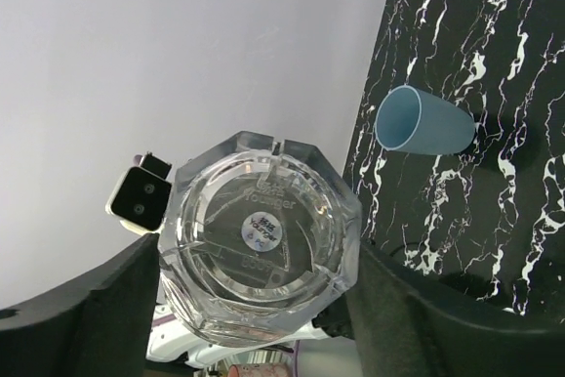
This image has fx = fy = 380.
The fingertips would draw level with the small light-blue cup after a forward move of 0.262 m.
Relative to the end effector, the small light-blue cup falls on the right.
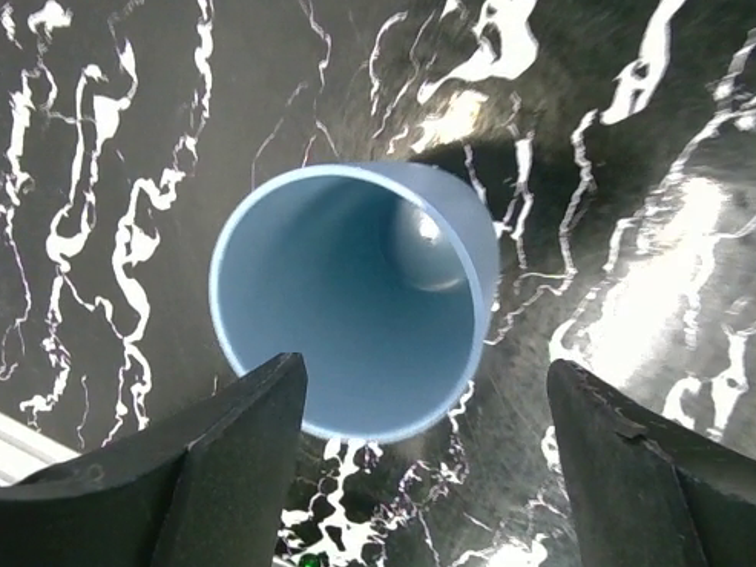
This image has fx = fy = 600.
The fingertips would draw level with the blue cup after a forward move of 0.084 m.
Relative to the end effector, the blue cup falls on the left.
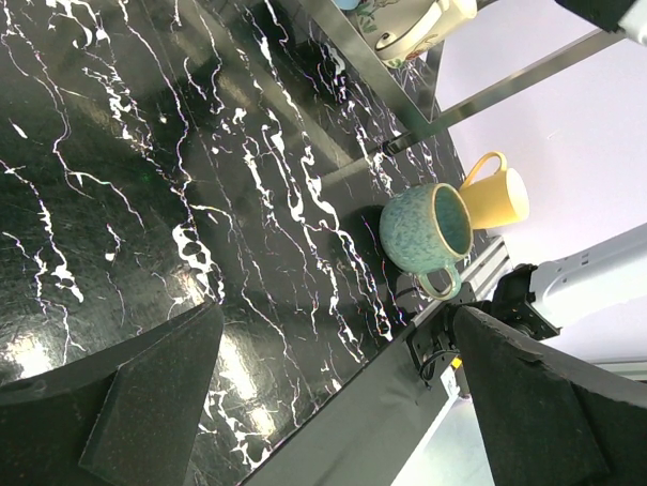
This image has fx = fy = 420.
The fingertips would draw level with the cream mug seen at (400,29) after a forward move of 0.433 m.
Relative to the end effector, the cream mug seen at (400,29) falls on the right.
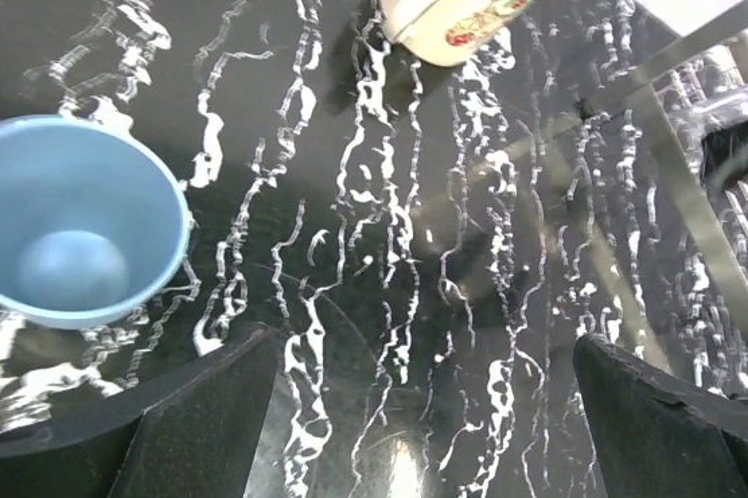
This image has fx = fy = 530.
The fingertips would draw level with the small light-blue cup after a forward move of 0.113 m.
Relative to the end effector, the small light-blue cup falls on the left.
